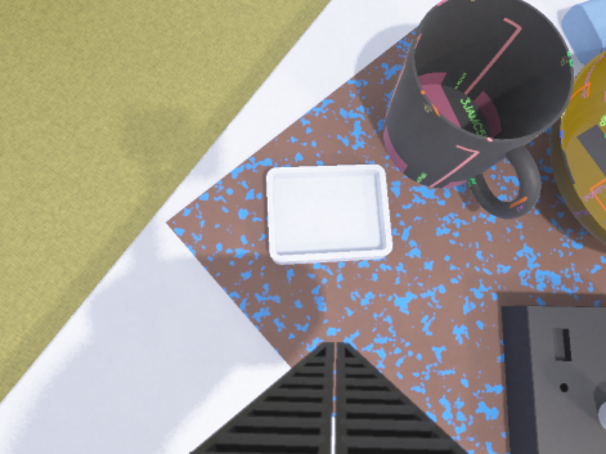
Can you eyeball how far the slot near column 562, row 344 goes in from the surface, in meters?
Approx. 0.006 meters.

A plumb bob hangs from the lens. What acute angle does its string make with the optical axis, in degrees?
Approx. 12°.

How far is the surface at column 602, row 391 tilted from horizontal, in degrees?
Approx. 0°.

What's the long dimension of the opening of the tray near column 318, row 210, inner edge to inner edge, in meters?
Approx. 0.066 meters.

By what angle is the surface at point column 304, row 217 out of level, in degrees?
Approx. 0°.

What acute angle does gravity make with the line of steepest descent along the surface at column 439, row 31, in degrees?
Approx. 1°.

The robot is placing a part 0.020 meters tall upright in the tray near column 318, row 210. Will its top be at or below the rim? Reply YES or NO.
NO.

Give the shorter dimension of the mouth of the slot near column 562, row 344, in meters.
Approx. 0.010 meters.

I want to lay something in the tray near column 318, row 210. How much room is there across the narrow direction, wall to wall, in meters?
Approx. 0.050 meters.

